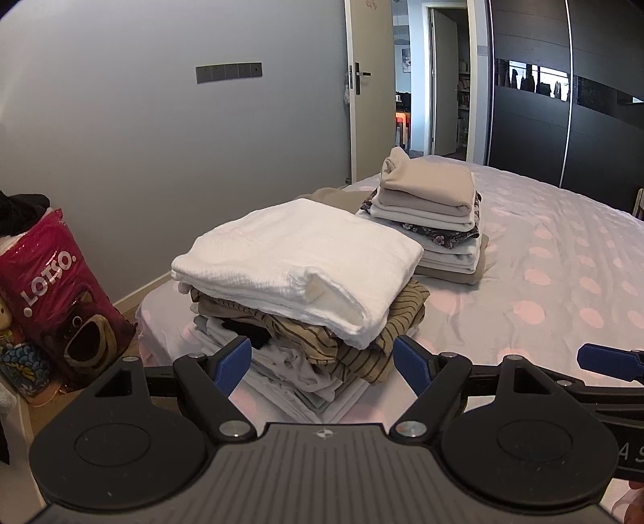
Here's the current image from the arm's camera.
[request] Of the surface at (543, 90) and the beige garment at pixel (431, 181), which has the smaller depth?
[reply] beige garment at pixel (431, 181)
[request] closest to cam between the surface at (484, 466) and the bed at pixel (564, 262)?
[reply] surface at (484, 466)
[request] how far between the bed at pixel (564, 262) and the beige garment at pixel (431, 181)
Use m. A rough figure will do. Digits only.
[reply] 0.6
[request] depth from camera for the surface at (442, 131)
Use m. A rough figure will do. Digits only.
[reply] 3.6
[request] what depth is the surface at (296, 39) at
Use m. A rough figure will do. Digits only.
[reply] 1.5
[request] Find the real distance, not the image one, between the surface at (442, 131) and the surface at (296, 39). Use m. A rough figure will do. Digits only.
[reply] 2.8
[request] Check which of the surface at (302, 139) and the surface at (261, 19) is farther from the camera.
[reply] surface at (302, 139)
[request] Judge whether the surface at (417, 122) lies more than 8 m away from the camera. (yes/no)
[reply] no
